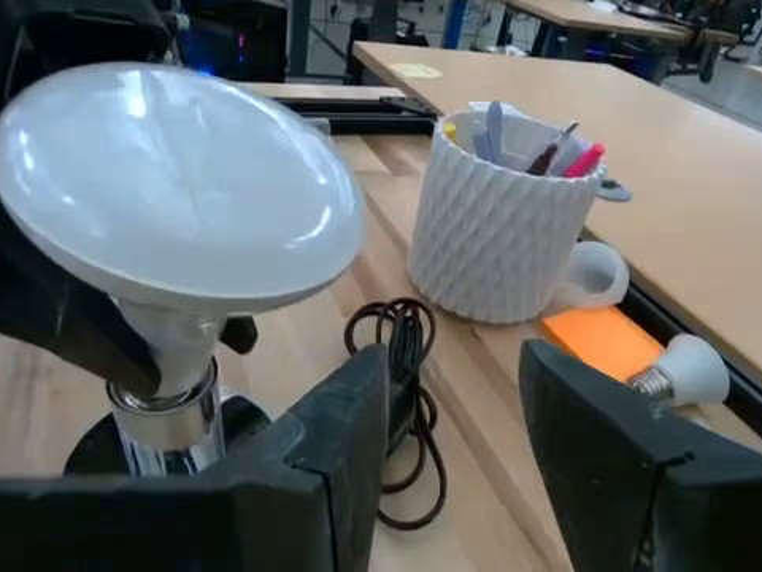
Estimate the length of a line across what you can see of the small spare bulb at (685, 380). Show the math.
Actual size ≈ 4.1 cm
Edge pixels: (660, 356), (709, 403)
Size in the image = sqrt((709 - 660)^2 + (403 - 356)^2) = 68 px
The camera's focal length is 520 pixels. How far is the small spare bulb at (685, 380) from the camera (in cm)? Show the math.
Distance = focal length * actual size / size in the image = 520 * 4.1 / 68 = 31.4 cm
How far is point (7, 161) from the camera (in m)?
0.111
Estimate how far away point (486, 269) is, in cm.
34.7
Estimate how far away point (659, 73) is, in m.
2.910
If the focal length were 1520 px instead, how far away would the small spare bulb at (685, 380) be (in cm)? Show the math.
Distance = focal length * actual size / size in the image = 1520 * 4.1 / 68 = 91.6 cm
